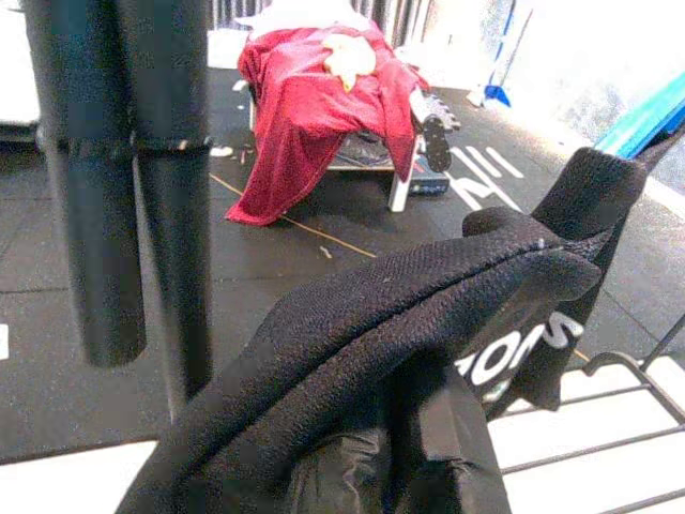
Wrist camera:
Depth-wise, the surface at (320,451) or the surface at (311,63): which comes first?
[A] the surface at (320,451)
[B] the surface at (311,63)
[A] the surface at (320,451)
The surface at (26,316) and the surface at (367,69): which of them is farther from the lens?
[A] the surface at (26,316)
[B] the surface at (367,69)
[B] the surface at (367,69)
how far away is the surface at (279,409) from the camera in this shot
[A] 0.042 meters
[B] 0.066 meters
[B] 0.066 meters
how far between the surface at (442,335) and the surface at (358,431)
0.019 meters
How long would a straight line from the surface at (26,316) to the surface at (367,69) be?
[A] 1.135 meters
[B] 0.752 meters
[A] 1.135 meters
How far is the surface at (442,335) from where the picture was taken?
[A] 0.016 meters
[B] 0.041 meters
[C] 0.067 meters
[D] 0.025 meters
[C] 0.067 meters
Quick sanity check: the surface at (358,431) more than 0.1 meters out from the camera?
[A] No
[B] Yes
[A] No
